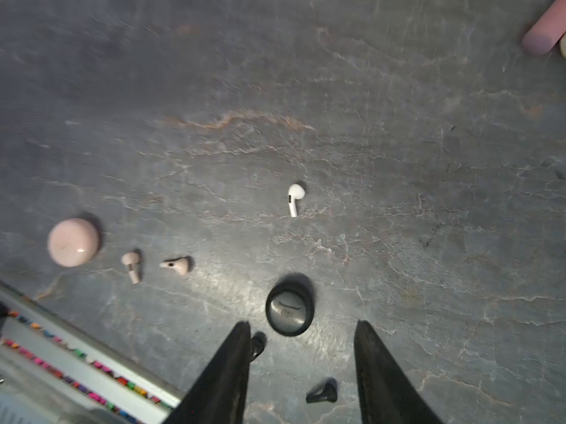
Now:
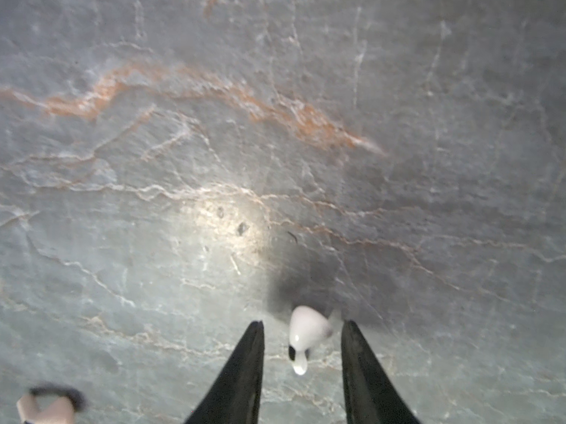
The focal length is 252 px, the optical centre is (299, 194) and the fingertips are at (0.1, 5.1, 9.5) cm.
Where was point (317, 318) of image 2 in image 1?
[299, 188]
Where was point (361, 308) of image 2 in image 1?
[315, 187]
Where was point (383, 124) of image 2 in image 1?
[313, 121]
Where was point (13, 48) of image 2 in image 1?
[198, 110]
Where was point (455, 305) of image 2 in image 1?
[348, 180]
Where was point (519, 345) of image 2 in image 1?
[374, 193]
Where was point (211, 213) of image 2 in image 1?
[259, 156]
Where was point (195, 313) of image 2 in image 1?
[251, 200]
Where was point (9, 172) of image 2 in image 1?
[185, 151]
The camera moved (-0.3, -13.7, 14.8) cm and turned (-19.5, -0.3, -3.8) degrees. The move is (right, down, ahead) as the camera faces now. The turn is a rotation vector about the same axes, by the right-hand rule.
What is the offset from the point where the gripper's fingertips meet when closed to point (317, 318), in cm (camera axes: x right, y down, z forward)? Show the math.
Same point in image 1: (299, 188)
Lens distortion: small
With the camera's turn undone = (299, 188) rotated by (19.5, 0.3, 3.8) degrees = (304, 98)
Disparity in y = 98 − 318 = -220 px
Pixels from centre = 98 − 194 = -96 px
Depth = (focal length × move down − pixels from centre × move ahead) ÷ disparity = (252 × (-13.7) − (-96) × 14.8) ÷ (-220) = (-3452.4 − (-1420.8)) ÷ (-220) = -2031.6 ÷ (-220) = 9.2 cm
Right of the camera ≈ 0.7 cm
Down from the camera ≈ 4.2 cm
From the fingertips = (right, down, depth) − fingertips = (0.7, 4.2, 9.2) − (0.1, 5.1, 9.5) = (0.6, -0.9, -0.3) cm
Between the fingers? yes
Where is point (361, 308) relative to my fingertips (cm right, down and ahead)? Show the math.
Same point in image 1: (315, 187)
Lens distortion: small
With the camera's turn undone = (315, 187) rotated by (19.5, 0.3, 3.8) degrees = (321, 98)
Disparity in y = 98 − 308 = -210 px
Pixels from centre = 98 − 194 = -96 px
Depth = (focal length × move down − pixels from centre × move ahead) ÷ disparity = (252 × (-13.7) − (-96) × 14.8) ÷ (-210) = (-3452.4 − (-1420.8)) ÷ (-210) = -2031.6 ÷ (-210) = 9.7 cm
Right of the camera ≈ 2.4 cm
Down from the camera ≈ 4.1 cm
From the fingertips = (right, down, depth) − fingertips = (2.4, 4.1, 9.7) − (0.1, 5.1, 9.5) = (2.3, -1.0, 0.2) cm
Between the fingers? maybe
